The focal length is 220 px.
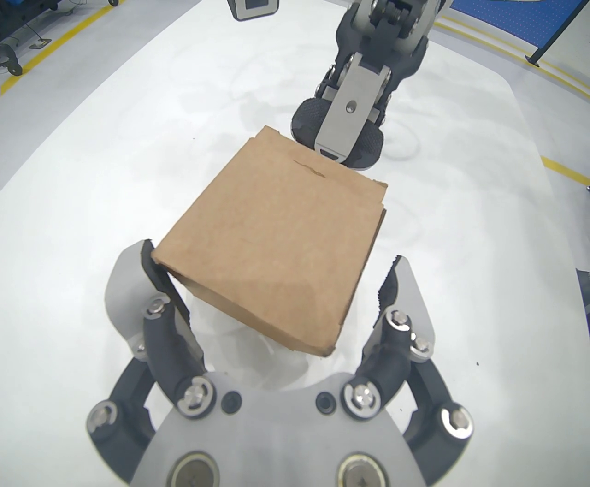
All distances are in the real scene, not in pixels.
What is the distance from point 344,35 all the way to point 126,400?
187 mm

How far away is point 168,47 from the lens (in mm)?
272

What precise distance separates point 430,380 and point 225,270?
0.083 m

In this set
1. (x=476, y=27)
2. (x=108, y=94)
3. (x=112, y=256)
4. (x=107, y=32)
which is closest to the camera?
(x=112, y=256)

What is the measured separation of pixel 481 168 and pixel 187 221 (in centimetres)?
35.3

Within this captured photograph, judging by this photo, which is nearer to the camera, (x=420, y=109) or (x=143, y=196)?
(x=143, y=196)

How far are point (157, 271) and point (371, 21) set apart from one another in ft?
0.516

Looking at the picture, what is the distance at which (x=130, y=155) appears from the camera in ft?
0.652

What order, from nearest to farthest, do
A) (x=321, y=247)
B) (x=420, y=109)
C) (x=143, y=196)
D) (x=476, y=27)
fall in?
(x=321, y=247) < (x=143, y=196) < (x=420, y=109) < (x=476, y=27)

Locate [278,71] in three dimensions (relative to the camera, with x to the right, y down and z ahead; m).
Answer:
(-0.004, -0.228, 0.278)

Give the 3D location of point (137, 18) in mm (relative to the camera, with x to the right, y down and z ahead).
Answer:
(-1036, -1641, 1415)

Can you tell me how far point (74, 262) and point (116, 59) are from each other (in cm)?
172.7

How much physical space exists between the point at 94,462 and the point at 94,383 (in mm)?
44

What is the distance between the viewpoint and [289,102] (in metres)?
0.256

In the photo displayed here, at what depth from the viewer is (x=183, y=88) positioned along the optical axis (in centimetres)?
24.3

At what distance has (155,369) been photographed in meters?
0.065

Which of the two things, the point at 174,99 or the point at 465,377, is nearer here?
the point at 465,377

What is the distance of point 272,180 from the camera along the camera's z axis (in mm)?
107

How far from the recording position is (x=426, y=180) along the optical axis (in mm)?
240

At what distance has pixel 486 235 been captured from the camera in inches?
8.70

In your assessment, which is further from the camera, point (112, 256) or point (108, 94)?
point (108, 94)

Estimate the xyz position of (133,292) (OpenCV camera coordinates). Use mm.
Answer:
(-53, 16, 77)

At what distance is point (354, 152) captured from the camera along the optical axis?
132 millimetres
